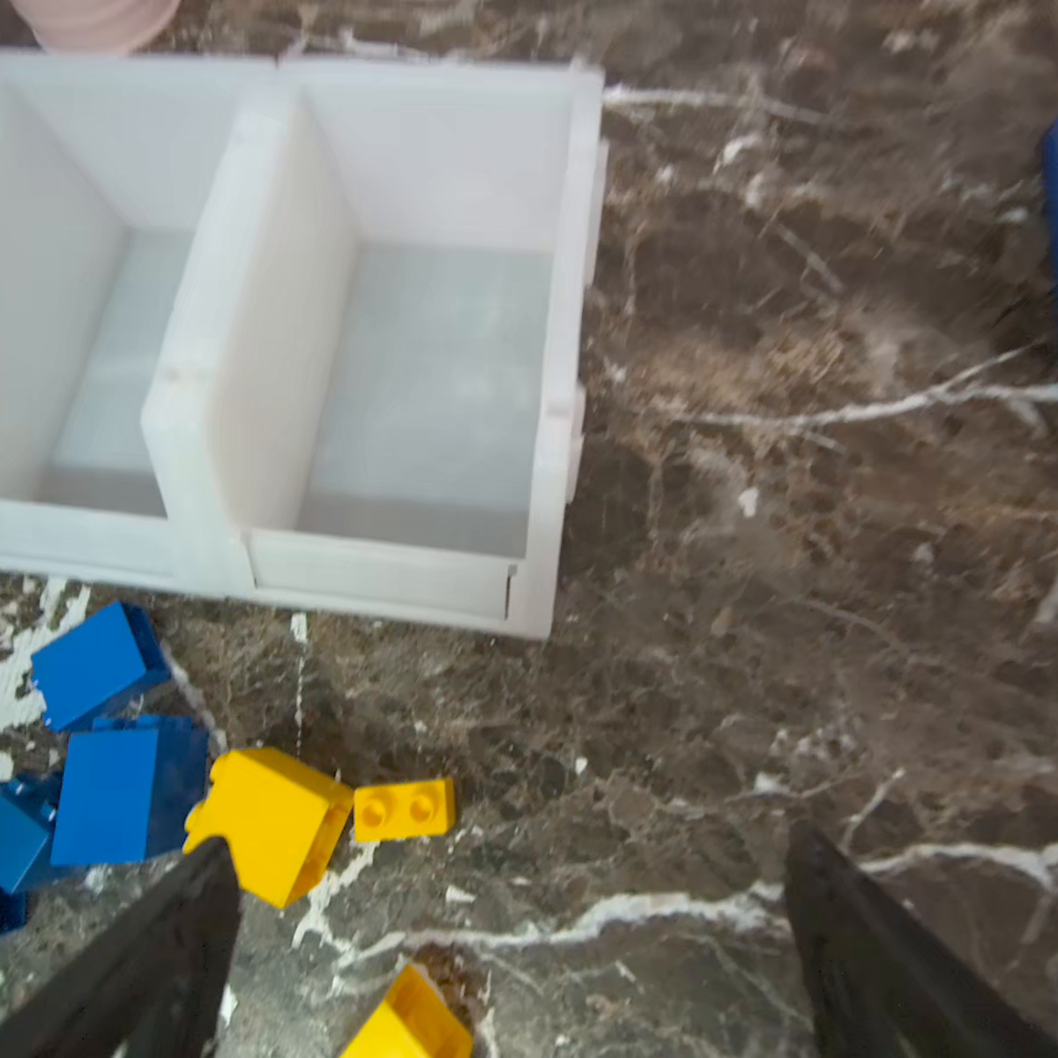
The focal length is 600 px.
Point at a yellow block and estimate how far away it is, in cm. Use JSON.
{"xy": [409, 809], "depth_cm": 20.2}
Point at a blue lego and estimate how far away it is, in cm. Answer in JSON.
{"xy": [133, 791], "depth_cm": 19.8}
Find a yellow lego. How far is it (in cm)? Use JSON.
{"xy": [274, 806], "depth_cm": 19.3}
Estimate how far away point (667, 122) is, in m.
0.301
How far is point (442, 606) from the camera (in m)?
0.205
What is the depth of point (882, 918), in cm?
7.3
